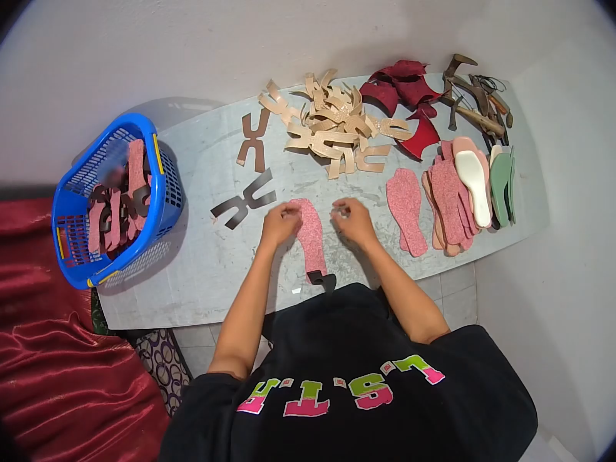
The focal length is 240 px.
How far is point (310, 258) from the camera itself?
2.160 feet

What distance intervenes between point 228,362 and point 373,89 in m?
0.77

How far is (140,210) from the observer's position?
0.49m

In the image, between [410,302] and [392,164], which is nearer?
[410,302]

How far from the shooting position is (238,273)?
0.68 meters

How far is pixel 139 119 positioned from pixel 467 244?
1.01 metres

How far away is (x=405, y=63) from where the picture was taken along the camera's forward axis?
52.0 centimetres

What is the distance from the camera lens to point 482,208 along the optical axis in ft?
1.81

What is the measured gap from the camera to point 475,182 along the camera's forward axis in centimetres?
54.7

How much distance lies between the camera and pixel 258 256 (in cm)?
49.5

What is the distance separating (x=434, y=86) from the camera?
63.4cm

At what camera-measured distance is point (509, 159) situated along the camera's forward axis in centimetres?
52.1

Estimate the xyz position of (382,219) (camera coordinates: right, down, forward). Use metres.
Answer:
(0.212, -0.033, 0.651)

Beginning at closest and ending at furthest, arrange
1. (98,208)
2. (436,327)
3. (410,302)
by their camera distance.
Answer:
(436,327) < (410,302) < (98,208)

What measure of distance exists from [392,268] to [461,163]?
0.39 meters

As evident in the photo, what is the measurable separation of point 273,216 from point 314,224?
146mm

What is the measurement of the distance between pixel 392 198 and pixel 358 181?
108 mm

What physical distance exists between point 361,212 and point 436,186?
26.2 cm

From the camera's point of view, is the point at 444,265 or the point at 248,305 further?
the point at 444,265

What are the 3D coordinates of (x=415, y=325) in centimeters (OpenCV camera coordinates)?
(19.6, 17.3, 37.8)

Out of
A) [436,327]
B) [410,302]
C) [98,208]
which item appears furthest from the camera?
[98,208]

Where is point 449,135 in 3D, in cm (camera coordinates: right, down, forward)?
(47.3, -32.2, 64.6)
